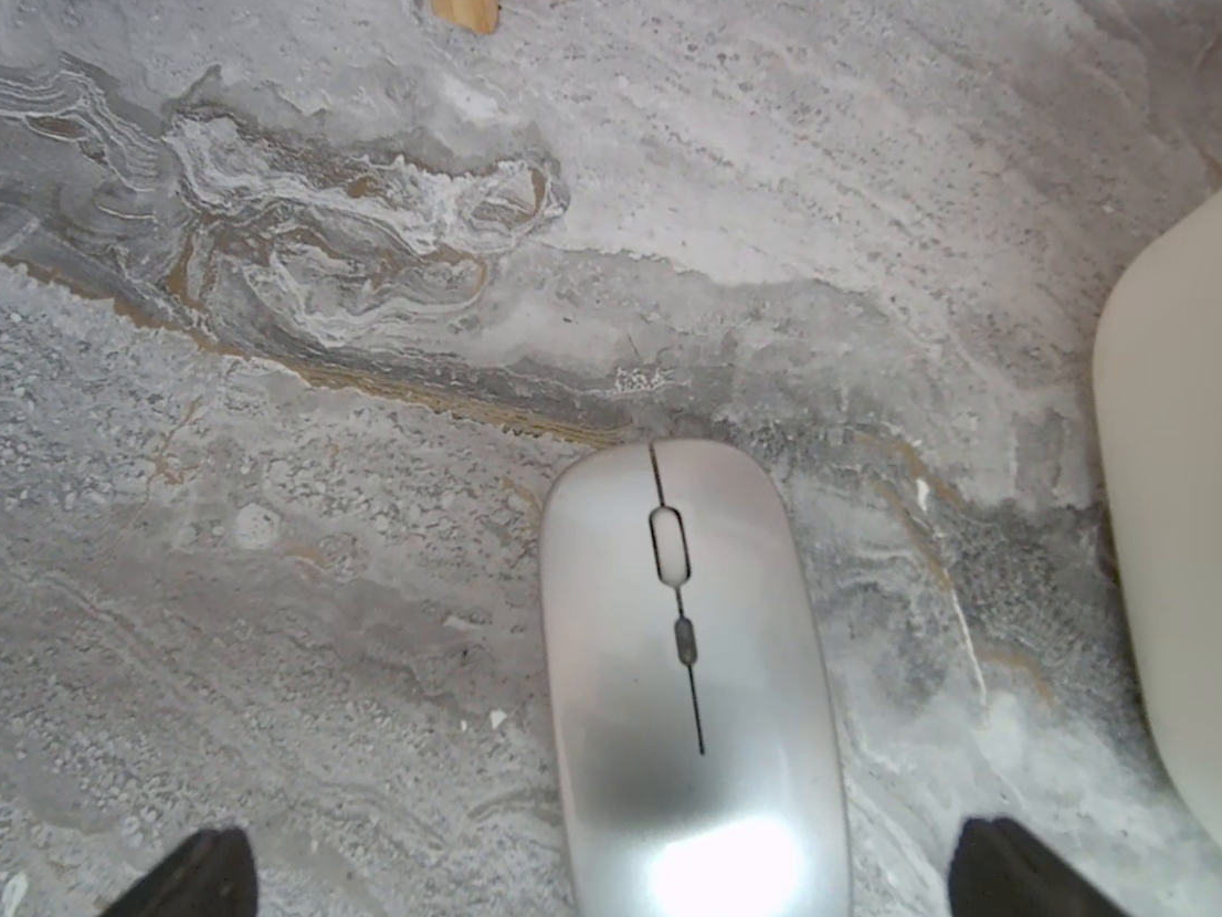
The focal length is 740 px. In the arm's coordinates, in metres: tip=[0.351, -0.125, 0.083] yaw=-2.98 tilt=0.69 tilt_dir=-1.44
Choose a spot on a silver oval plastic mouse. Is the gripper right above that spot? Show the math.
Silver oval plastic mouse: at (706, 834)
Spot straight below the gripper: (598, 767)
Offset right in the image ~ 0.021 m
Offset up in the image ~ -0.010 m
Image right, in the arm's axes = (cos(yaw), sin(yaw)) = (cos(-2.98), sin(-2.98)) = (-0.987, -0.161)
Image up, in the arm's axes = (-sin(yaw), cos(yaw)) = (0.161, -0.987)
Move = offset right * image right + offset up * image up = 0.021 * (-0.987, -0.161) + (-0.010) * (0.161, -0.987) = (-0.022, 0.006) m
Target = tip + move = (0.351, -0.125) + (-0.022, 0.006) = (0.329, -0.119) m
Distance to move = sqrt((-0.022)**2 + 0.006**2) = 0.023 m
Lined up (within 0.02 m)? 0.023 >= 0.02, so no
